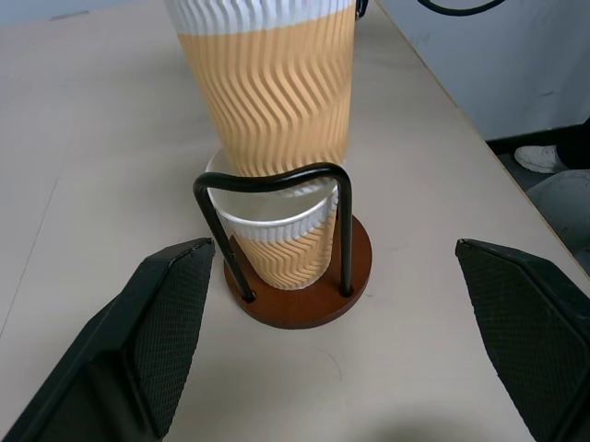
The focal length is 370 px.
Taking depth into account, what's the distance between the point at [247, 17] and the cup near [281, 244]?
=> About 10.7cm, straight-line.
How distant is the point at [257, 424] from the point at [306, 375]?
=> It's about 3.9cm.
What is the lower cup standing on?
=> A round brown base
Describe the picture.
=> Between two black gripper fingers, a ribbed tan and white paper cup is above another one that stands on a round brown base with a bent black metal frame, on a pale table.
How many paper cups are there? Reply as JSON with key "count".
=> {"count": 2}
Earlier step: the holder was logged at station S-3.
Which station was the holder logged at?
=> The holder was logged at station S-3.
